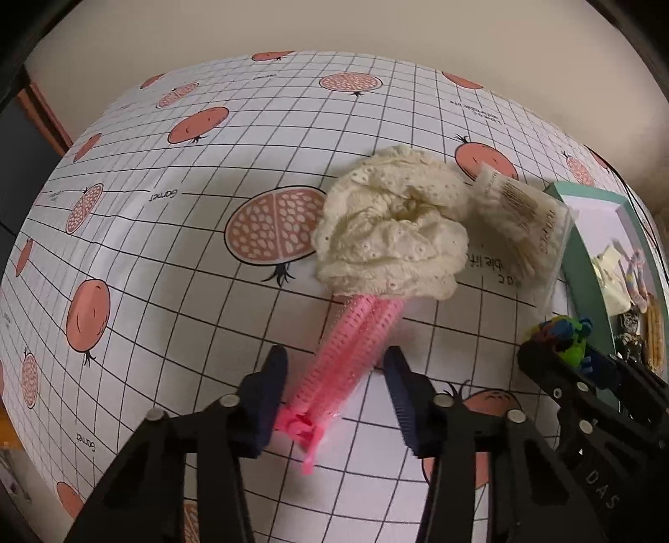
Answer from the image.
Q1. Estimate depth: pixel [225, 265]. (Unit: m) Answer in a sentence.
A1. The range from the camera to pixel [225, 265] is 0.146 meters.

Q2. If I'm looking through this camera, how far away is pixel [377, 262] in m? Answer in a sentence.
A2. Looking through the camera, pixel [377, 262] is about 0.107 meters away.

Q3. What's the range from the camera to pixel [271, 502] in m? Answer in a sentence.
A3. In camera coordinates, pixel [271, 502] has a depth of 0.099 meters.

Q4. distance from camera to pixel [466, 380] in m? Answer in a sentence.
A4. The scene depth at pixel [466, 380] is 0.122 meters.

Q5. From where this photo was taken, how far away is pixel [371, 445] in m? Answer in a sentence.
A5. Pixel [371, 445] is at a depth of 0.112 meters.

